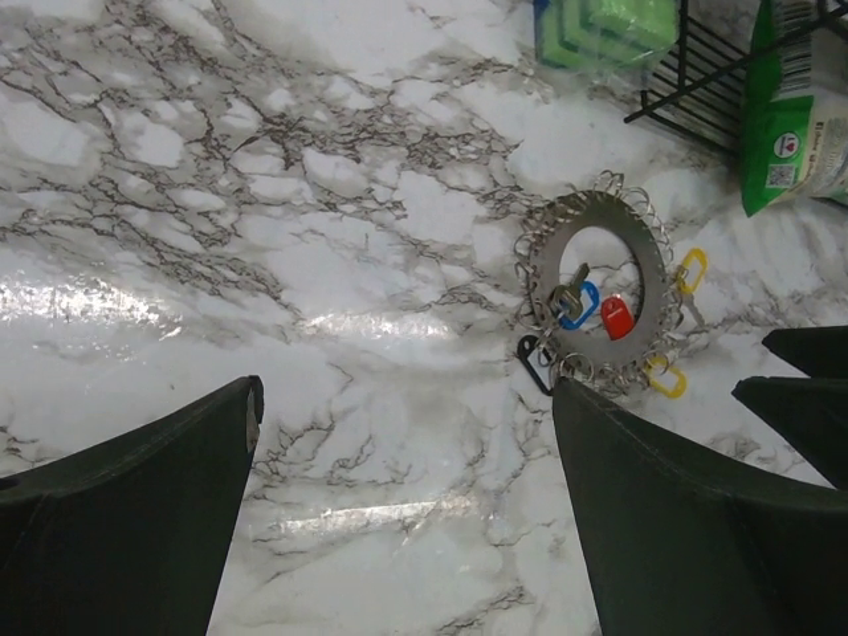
Prompt: If a wipe transition reveals the image starting from the right edge, is the gripper revealed before or after the black clip?
Response: after

Prompt: To decrease the gap between the black clip and the yellow tag near (696, 255) by moving only the black clip, do I sweep it left or right in the image?
Response: right

Prompt: If grasping right here misses the red tag near (616, 317), was the gripper too far to the right or left in the camera view?
Response: left

